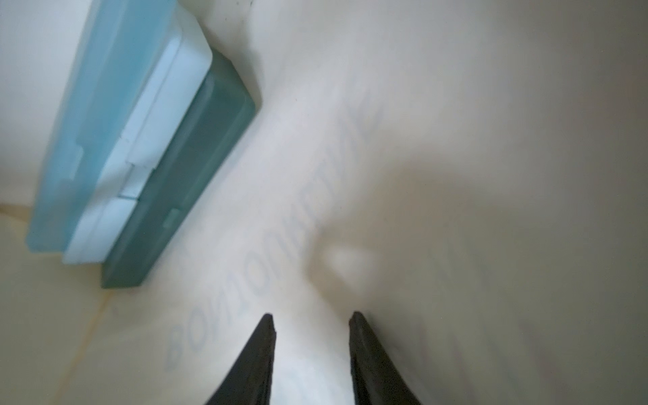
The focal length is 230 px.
Can you tell how far point (189, 42) is from the camera? In m, please. No need to be exact. Tell me briefly.
It's about 0.12 m away.
Please report the distance between the lens and the canvas bag at (456, 140). In m, please. No need to be exact. Tell me briefly.
0.09 m or so.
Camera-to-point (157, 169) range? In m, please. No need to be exact. Tell me briefly.
I'd say 0.16 m.
Does point (127, 266) lie farther from the camera than point (302, 254)?
Yes
How far does point (348, 234) lie from the point of view of this shot? In m, please. No need to be exact. Tell me briefly.
The camera is 0.11 m from point (348, 234).
